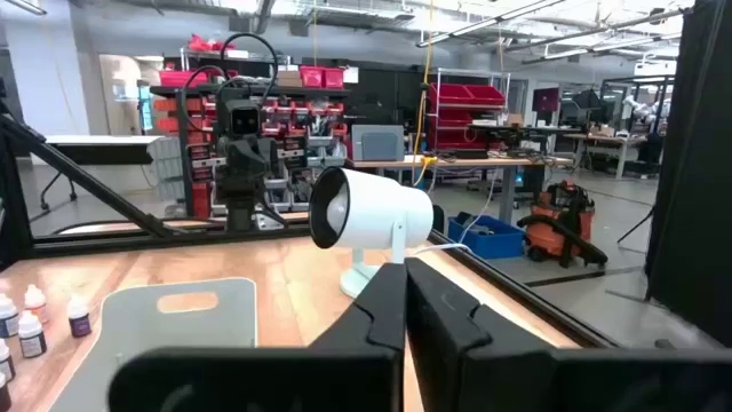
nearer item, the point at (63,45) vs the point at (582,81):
point at (63,45)
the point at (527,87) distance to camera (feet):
16.5
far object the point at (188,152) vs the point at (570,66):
point at (570,66)
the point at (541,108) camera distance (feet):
14.7
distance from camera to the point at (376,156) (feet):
7.9
